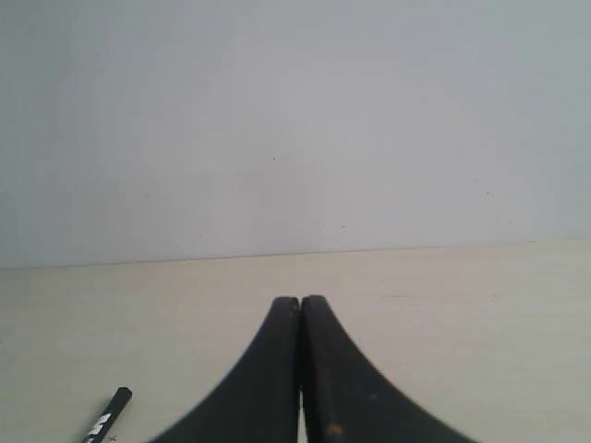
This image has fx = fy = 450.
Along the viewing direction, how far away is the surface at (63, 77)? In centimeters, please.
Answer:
68.0 cm
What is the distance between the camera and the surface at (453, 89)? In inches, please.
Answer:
23.5 in
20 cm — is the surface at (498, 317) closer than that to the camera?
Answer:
No
